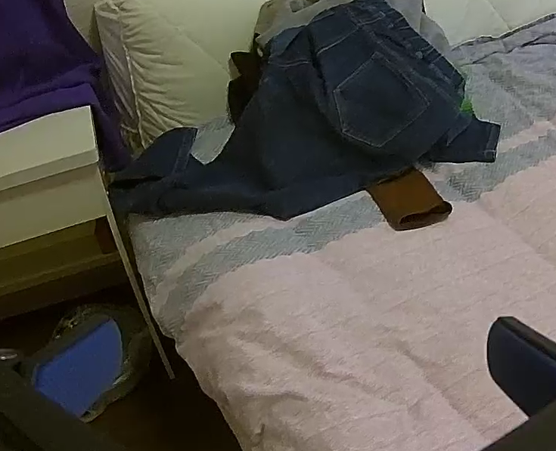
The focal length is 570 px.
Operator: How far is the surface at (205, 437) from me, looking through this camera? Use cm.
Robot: Estimated at 110.4 centimetres.
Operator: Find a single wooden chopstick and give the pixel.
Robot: This image doesn't seem to have a single wooden chopstick in it.
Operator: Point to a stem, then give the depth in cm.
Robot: I can't tell, because I don't see any stem.
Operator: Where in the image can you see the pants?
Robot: (350, 115)
